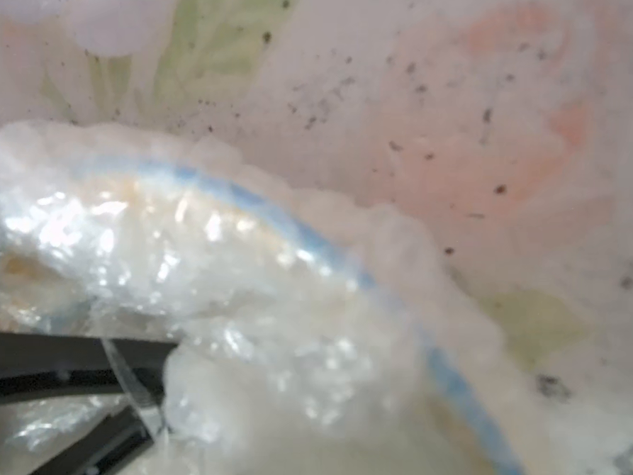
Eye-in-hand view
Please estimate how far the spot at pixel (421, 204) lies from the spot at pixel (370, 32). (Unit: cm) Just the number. 3.5
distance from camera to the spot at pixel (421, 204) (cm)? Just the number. 11.2
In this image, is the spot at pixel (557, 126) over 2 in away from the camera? Yes
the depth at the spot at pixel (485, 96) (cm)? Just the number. 10.3
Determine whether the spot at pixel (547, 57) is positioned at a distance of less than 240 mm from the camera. Yes
